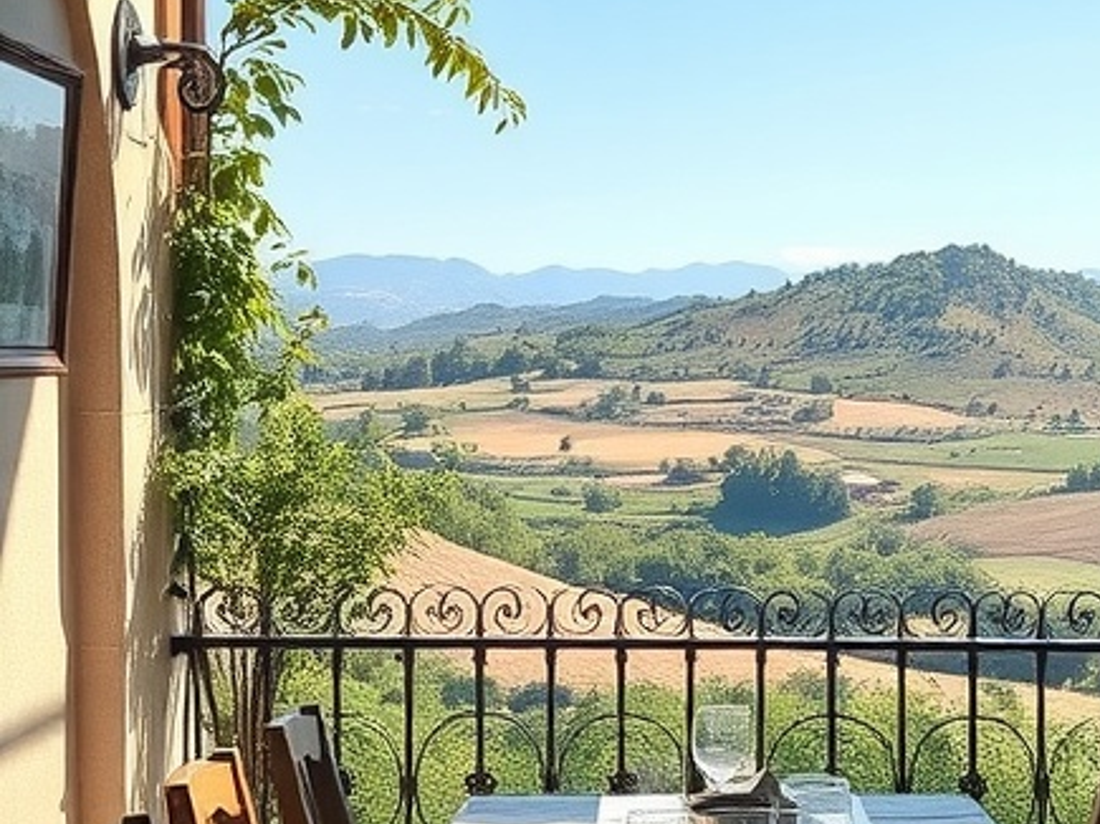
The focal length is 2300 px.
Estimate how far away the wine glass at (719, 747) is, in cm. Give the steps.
Opposite edges: (723, 702), (723, 793)
Physical size ≈ 13.8 cm
Apparent size = 793 - 702 = 91 px
Depth = focal length · physical size / apparent size = 2300 · 13.8 / 91 = 348.8 cm
